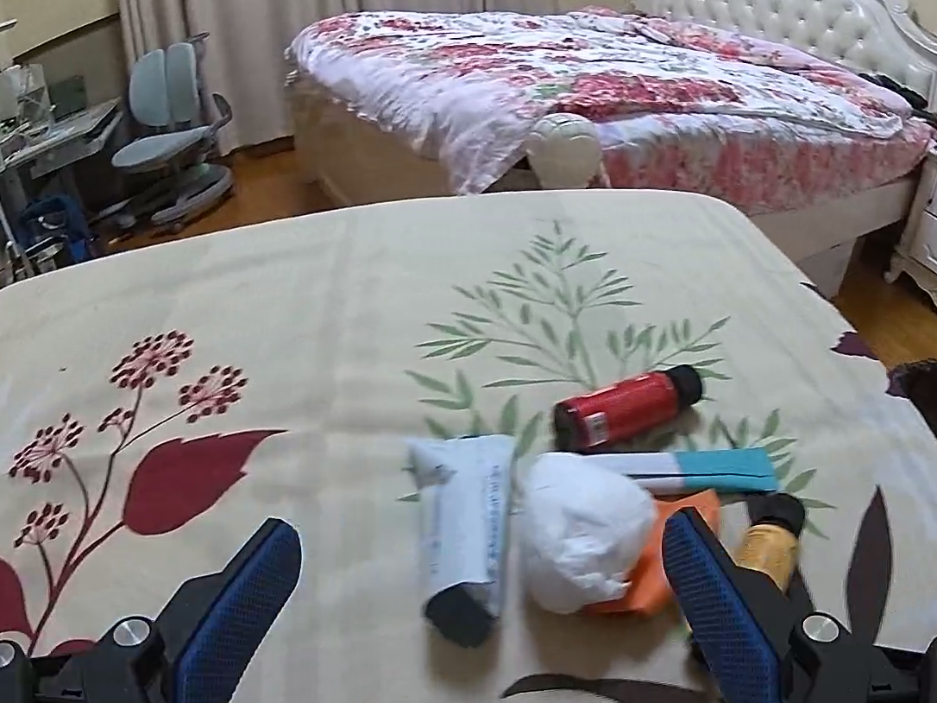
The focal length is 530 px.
> Relative to the yellow bottle @ [770, 551], is the red bottle @ [622, 397] up or down in the image?
Up
> left or right: which way does the grey-white tube @ [463, 534] go to reach the red bottle @ [622, 397]?
Right
> Is the yellow bottle @ [770, 551] sitting left or right of the grey-white tube @ [463, 534] in the photo?
Right
> Destination is the white crumpled wad. Moving the red bottle @ [622, 397] there: closer to the camera or farther from the camera?
Closer
> To bring the red bottle @ [622, 397] over to the white crumpled wad, does the robot need to move it down or up in the image?
Down
> The grey-white tube @ [463, 534] is where the blue-and-white tube @ [696, 465] has to end up. Which way does it move, left or right?
Left
> In terms of the image's left and right, which way does the white crumpled wad go to reach the yellow bottle @ [770, 551]?
Right
